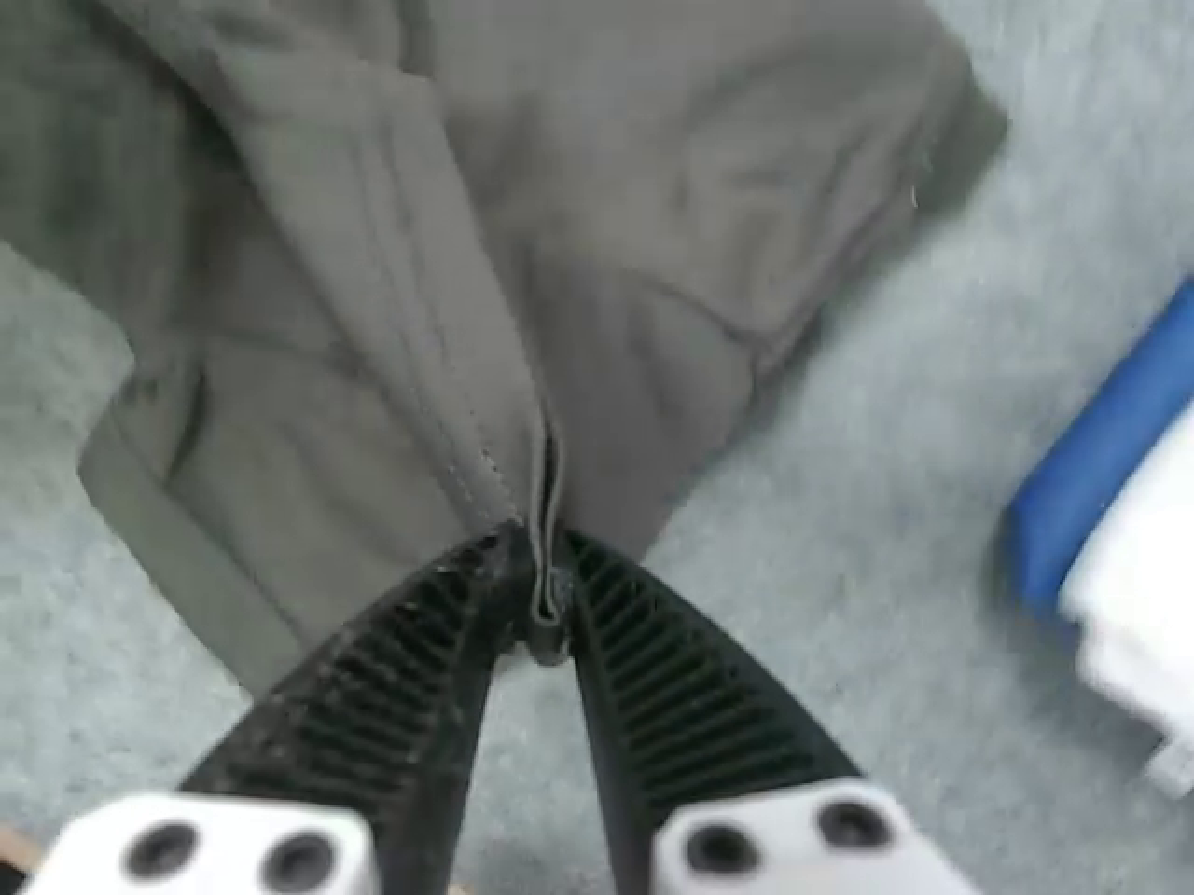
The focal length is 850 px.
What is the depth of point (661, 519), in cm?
21.9
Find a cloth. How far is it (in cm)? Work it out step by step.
Location: (1058, 504)
Edges: (1076, 420), (1140, 461)
Size in pixels = √((1140 - 1076)² + (461 - 420)²) = 76 px
True size ≈ 1.9 cm
Distance = focal length · true size / size in pixels = 850 · 1.9 / 76 = 21.2 cm
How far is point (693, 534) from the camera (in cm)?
22.6
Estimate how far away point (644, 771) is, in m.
0.086
